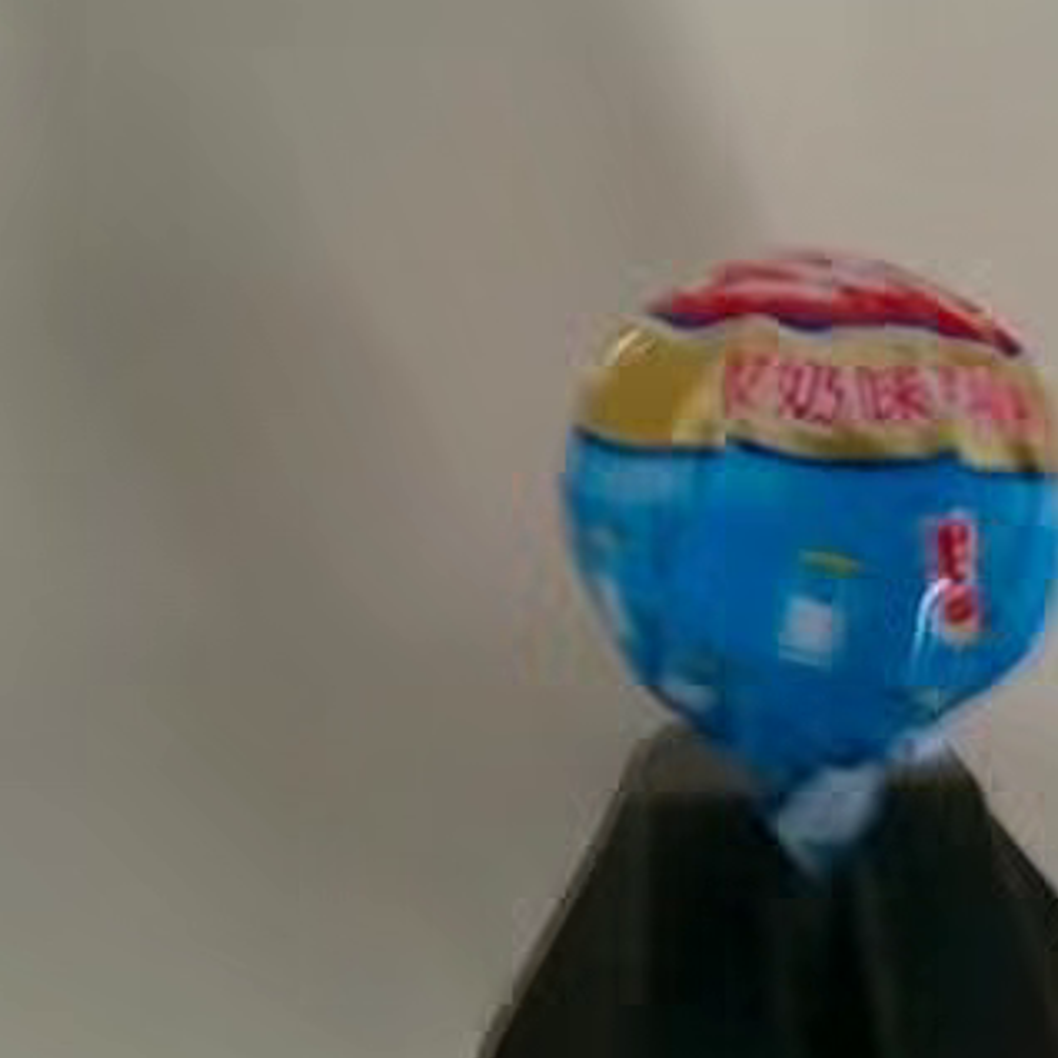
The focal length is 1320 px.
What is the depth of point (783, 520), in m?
0.07
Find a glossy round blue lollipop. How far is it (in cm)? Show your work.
Pixel: (816, 517)
Endpoints: (660, 301), (976, 696)
Size in pixels = √((976 - 660)² + (696 - 301)²) = 506 px
Actual size ≈ 2.8 cm
Distance from the camera = focal length × actual size / size in pixels = 1320 × 2.8 / 506 = 7.3 cm
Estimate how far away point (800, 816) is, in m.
0.07
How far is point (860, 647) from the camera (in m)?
0.07
